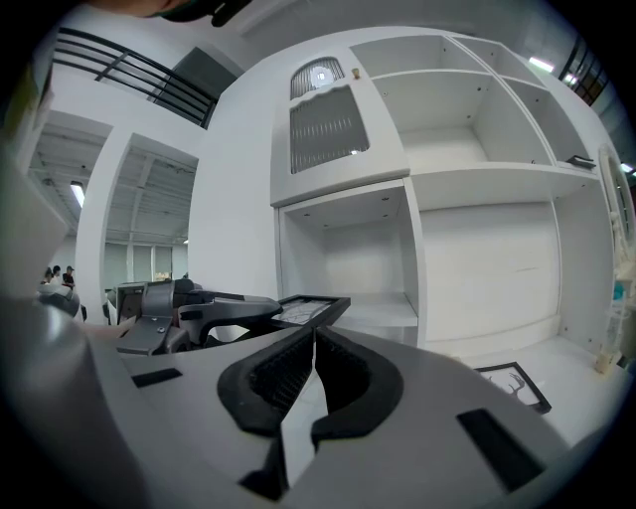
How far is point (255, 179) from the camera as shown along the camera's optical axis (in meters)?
0.756

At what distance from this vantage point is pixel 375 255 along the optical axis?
0.486 m

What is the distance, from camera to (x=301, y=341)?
0.292 feet

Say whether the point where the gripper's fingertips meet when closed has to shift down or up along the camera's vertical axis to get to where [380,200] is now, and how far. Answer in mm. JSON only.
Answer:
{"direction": "up", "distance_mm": 166}

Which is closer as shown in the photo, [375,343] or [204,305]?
[375,343]

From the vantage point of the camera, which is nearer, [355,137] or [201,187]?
[355,137]

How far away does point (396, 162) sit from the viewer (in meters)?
0.229

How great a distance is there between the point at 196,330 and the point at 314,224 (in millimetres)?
402

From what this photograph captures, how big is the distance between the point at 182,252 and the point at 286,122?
6.665 metres

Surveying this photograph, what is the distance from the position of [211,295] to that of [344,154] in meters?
0.332

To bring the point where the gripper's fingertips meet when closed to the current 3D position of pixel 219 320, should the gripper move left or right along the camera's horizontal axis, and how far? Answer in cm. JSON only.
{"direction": "left", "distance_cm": 9.7}

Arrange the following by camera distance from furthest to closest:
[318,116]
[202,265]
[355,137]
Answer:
[202,265], [318,116], [355,137]

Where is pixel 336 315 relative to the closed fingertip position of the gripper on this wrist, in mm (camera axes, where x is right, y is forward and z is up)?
(35, 103, -40)

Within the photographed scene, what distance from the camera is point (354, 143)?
0.872 ft

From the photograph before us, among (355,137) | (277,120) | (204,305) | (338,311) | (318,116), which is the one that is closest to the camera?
(204,305)

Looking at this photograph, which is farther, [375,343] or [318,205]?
[318,205]

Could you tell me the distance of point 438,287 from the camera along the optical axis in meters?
0.396

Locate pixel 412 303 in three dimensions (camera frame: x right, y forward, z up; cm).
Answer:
(20.0, 27.5, -10.8)

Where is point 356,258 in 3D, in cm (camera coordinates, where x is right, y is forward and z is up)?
(13.5, 51.3, -2.4)

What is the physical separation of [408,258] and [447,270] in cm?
22.4

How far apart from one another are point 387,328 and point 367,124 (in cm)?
58.1

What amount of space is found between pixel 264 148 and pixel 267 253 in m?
0.608

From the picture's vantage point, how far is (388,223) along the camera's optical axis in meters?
0.466

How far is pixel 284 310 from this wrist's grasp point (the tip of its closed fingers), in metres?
0.124

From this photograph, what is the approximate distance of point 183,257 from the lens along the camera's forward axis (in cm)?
465.4

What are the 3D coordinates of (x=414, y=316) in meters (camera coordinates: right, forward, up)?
(0.173, 0.227, -0.114)

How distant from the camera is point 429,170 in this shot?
21.7cm
